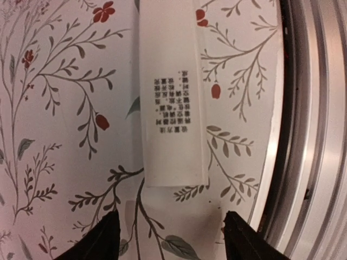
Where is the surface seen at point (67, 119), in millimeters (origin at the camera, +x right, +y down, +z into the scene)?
(-68, -6, 109)

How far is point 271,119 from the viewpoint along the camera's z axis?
0.101 metres

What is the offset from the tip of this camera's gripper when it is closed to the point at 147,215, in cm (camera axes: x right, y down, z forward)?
(-1.5, 0.3, 1.2)

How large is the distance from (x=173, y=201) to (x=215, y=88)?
7.1 cm

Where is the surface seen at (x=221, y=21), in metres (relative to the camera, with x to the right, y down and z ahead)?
(0.031, -0.067, 0.102)

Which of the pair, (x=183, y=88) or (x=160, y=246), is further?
(x=160, y=246)

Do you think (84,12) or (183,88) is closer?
(183,88)

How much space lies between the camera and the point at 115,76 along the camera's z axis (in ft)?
0.349

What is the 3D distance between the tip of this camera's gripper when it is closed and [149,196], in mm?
21

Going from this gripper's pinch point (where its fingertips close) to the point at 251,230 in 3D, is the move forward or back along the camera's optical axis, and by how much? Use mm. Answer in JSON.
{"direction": "back", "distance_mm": 24}

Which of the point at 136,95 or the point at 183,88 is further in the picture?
the point at 136,95

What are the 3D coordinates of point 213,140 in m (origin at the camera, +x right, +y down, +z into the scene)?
(0.023, 0.007, 0.103)

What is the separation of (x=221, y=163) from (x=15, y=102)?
0.527 feet

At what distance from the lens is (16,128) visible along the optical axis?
11.2cm

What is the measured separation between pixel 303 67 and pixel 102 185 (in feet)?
0.507

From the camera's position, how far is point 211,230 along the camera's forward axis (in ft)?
0.338

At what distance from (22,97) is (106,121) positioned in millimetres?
82

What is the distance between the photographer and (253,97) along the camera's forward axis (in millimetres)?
101

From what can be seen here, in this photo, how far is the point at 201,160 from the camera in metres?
0.078

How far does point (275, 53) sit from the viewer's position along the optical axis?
0.100m

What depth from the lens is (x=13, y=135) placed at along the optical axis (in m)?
0.113

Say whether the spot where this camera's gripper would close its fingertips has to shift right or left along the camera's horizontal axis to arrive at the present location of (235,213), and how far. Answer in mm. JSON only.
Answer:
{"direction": "right", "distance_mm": 33}

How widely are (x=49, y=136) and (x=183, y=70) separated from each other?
0.331 ft

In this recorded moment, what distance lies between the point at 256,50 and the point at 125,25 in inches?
3.35

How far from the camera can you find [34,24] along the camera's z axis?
0.366 ft
